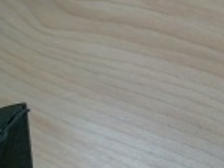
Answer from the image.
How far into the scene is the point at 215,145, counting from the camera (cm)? Roughly 15.4 cm.
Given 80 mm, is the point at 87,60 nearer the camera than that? No.
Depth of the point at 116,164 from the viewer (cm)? Roughly 15.5 cm.
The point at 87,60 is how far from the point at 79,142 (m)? Roughly 0.046 m.
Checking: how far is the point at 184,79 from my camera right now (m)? Roughly 0.173 m.
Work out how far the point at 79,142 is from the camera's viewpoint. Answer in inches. Roughly 6.4 in.
